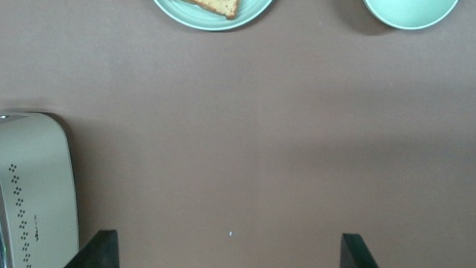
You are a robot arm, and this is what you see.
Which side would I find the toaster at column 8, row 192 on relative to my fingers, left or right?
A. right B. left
B
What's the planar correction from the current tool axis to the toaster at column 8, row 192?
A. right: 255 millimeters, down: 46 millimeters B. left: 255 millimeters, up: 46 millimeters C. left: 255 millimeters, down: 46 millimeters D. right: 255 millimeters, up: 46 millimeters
C
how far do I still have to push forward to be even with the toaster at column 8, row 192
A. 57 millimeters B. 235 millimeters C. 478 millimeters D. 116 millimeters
B
